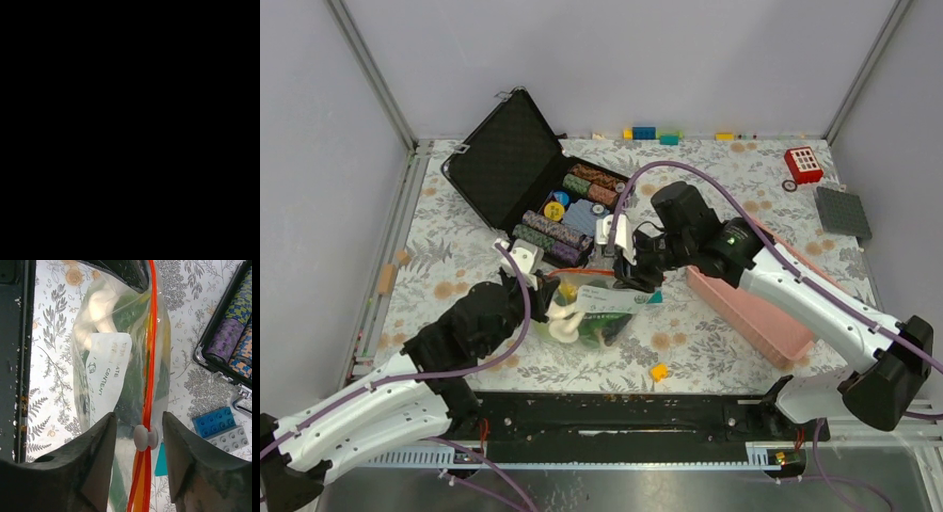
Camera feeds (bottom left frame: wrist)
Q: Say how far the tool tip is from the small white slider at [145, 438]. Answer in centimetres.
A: 1.6
